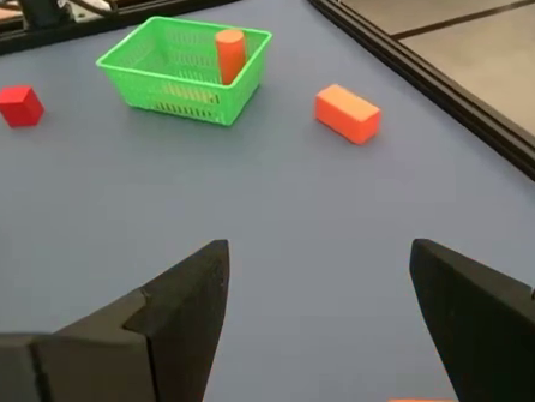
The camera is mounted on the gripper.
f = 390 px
If this image had been mistakenly mirrored left-to-right, on which side of the pink cylinder at (x=229, y=54) would the orange block at (x=347, y=112) appear, right or left?
left
Suppose a half-photo thumbnail must exclude the part of the green tray at (x=182, y=66). Which half, left or right, should it show?
right
If the pink cylinder at (x=229, y=54) slid steadily leftward across the picture while the orange block at (x=347, y=112) stayed put, would their side-to-side gap shrink at first?
no
